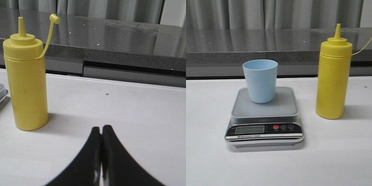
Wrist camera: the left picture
Estimate the distance between the camera and pixel 122,58. Answer: approximately 548 mm
If I drew a straight line from the bottle seen at 25,83 to pixel 16,70, how long would it be? Answer: approximately 27 mm
please estimate depth for the bottle seen at 25,83 Answer: approximately 328 mm
dist pixel 133,140 to pixel 55,164? Answer: approximately 149 mm
Of pixel 133,140 and pixel 55,164, which lies nearer to the camera? Answer: pixel 55,164
If I drew a straight line from pixel 34,173 to pixel 122,58, how long would it be? Answer: approximately 378 mm
